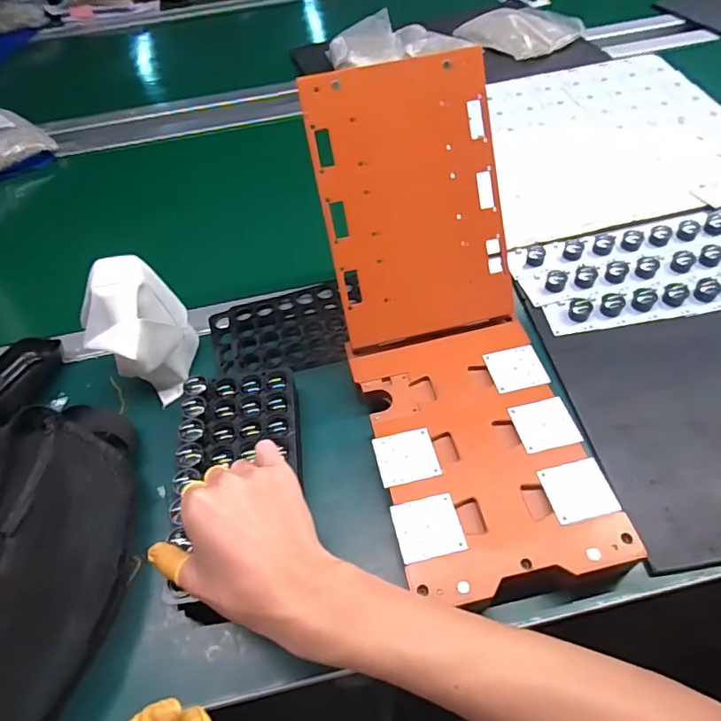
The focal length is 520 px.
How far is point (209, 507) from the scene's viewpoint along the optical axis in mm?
321

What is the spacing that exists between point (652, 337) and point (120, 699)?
0.555 meters

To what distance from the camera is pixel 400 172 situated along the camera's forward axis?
0.452 metres

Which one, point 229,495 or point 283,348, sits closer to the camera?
point 229,495

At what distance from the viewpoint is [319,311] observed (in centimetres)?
56.5

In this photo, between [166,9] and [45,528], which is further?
[166,9]

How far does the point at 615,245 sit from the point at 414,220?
0.874ft

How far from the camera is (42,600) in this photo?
1.257ft

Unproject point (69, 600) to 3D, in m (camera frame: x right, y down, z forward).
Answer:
(-0.214, 0.177, 0.380)

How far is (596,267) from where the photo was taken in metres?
0.557

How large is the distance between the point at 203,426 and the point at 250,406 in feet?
0.145

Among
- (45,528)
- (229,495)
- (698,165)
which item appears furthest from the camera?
(698,165)

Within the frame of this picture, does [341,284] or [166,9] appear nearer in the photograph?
[341,284]

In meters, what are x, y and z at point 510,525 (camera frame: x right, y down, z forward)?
(0.112, 0.123, 0.385)

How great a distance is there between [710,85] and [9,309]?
55.61 inches

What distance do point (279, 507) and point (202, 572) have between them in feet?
0.196

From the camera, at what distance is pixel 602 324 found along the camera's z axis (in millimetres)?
524

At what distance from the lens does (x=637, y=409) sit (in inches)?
18.60

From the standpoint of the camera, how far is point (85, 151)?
0.839 meters

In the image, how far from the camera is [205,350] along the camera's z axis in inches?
21.57

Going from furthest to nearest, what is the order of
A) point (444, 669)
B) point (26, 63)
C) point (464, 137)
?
point (26, 63)
point (464, 137)
point (444, 669)

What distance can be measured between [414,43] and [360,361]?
2.297 ft

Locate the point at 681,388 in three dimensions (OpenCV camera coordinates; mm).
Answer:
(304, 26, 489)
